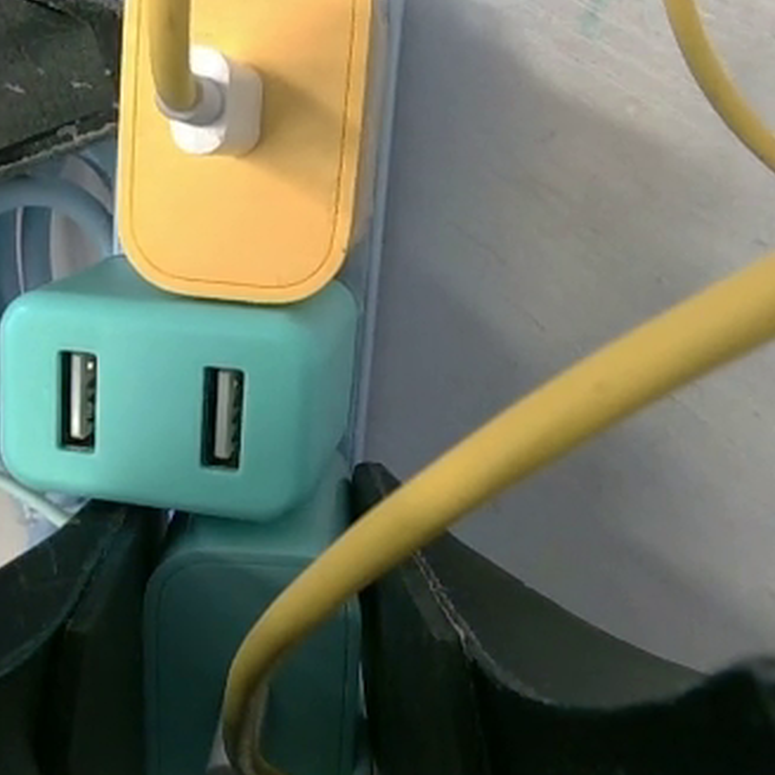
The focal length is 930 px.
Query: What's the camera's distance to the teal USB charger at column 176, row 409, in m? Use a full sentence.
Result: The camera is separated from the teal USB charger at column 176, row 409 by 0.107 metres.
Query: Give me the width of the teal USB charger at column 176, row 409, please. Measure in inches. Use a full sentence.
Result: The width across the teal USB charger at column 176, row 409 works out to 1.0 inches.
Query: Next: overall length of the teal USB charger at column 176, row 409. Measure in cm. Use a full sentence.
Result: The longest measurement of the teal USB charger at column 176, row 409 is around 4.2 centimetres.
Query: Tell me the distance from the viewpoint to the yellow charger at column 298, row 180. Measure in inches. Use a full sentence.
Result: Seen from the camera, the yellow charger at column 298, row 180 lies at a depth of 4.1 inches.
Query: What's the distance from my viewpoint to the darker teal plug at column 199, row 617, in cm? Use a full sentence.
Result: The range from the camera to the darker teal plug at column 199, row 617 is 11.5 centimetres.
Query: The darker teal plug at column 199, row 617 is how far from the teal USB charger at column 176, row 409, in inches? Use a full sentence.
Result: The vector from the teal USB charger at column 176, row 409 to the darker teal plug at column 199, row 617 has a length of 1.1 inches.
